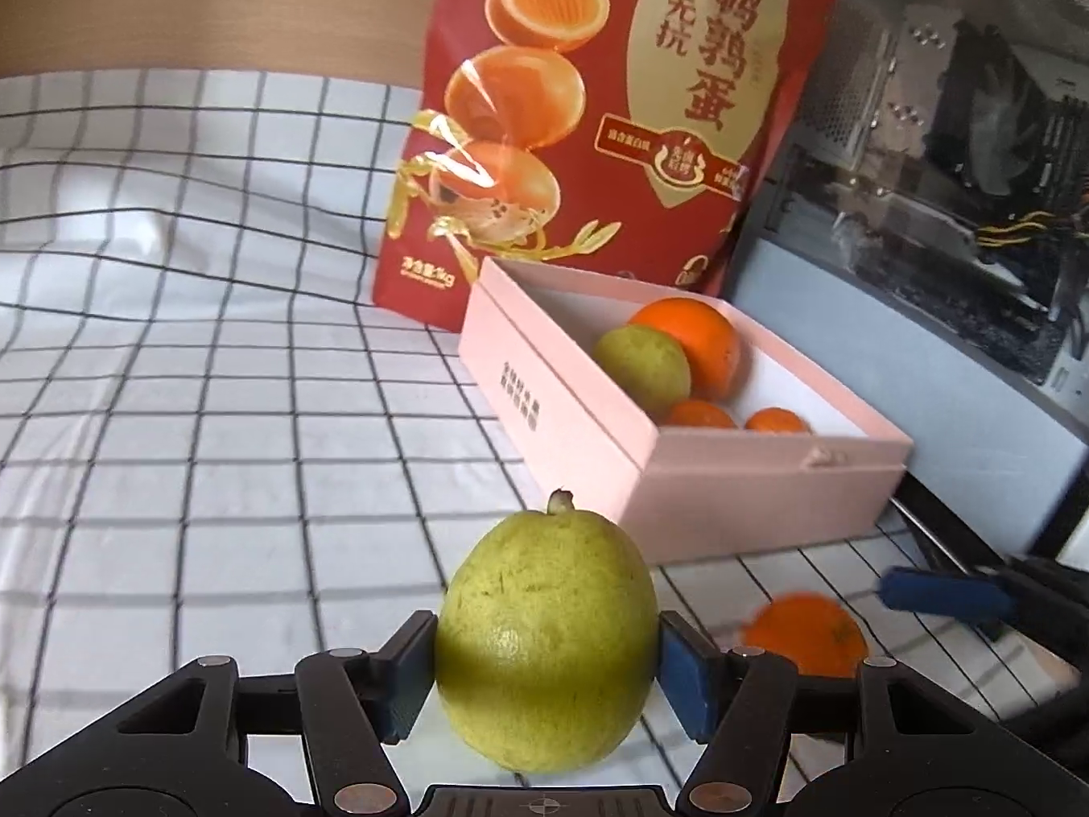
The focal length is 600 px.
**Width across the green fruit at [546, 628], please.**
5.0 centimeters

